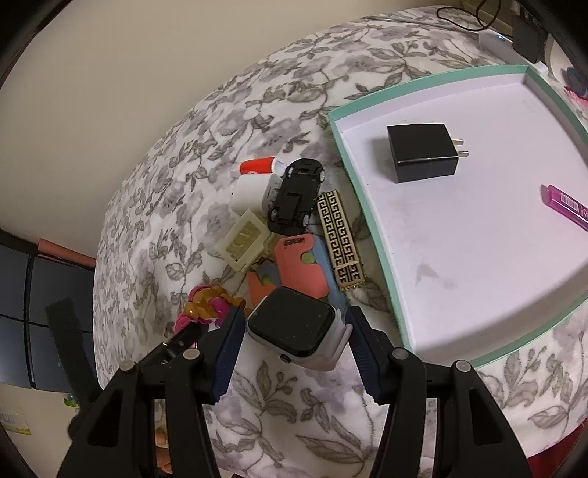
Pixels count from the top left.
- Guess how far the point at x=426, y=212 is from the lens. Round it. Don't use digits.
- Fifteen centimetres.
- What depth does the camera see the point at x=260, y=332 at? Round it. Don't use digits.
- Ten centimetres.
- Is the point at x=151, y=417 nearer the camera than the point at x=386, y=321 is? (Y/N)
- Y.
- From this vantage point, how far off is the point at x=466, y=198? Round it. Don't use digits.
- Thirteen centimetres.
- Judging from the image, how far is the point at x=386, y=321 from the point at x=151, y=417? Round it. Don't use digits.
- Fifteen centimetres.
